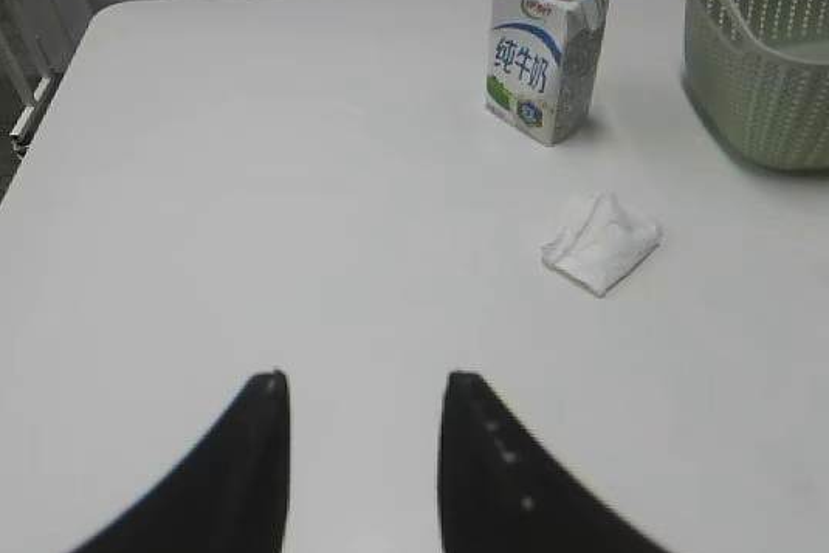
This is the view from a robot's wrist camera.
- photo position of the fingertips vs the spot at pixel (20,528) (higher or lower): higher
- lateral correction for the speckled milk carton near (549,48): right
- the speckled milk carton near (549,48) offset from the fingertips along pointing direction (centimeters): 35.6
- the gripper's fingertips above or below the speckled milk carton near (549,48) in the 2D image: below
